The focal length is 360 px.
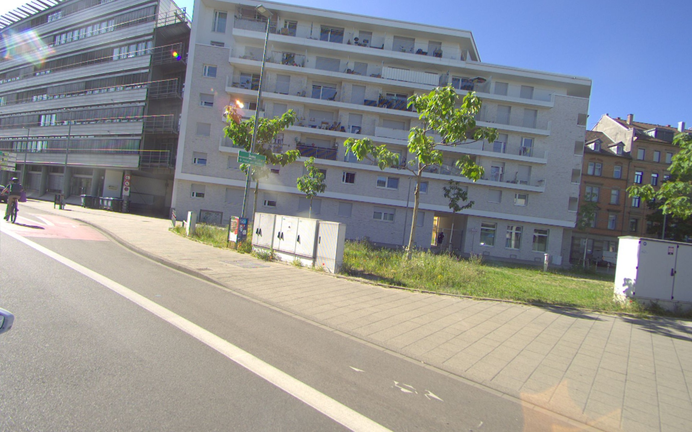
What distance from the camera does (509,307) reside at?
8026mm

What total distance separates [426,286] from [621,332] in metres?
3.99

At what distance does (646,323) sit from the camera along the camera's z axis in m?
8.03

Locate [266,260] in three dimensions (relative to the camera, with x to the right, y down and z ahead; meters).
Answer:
(-2.55, 1.08, 11.26)

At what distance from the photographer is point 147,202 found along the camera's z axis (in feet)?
140

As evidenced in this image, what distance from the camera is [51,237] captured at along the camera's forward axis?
484 inches

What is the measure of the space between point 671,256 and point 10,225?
2273 centimetres

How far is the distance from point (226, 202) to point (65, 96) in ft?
88.0

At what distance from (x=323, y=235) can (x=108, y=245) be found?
7.67 metres

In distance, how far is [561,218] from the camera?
3608 centimetres

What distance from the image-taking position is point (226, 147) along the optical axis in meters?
33.9

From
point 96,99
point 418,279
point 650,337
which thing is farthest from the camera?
point 96,99

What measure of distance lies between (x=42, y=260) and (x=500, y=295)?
1083 centimetres

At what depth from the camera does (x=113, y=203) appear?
36.1 meters

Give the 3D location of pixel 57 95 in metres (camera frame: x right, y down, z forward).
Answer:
(-35.51, -15.34, 43.50)

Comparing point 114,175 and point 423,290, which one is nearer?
point 423,290

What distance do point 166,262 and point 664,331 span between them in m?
11.5

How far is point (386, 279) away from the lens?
9.35m

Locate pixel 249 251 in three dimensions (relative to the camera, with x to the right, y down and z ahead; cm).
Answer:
(-343, 89, 1250)

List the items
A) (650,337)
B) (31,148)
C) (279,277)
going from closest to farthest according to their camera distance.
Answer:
(650,337) < (279,277) < (31,148)

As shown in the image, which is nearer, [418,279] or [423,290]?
[423,290]

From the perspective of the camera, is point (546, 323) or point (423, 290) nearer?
point (546, 323)

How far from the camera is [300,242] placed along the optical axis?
35.1 feet
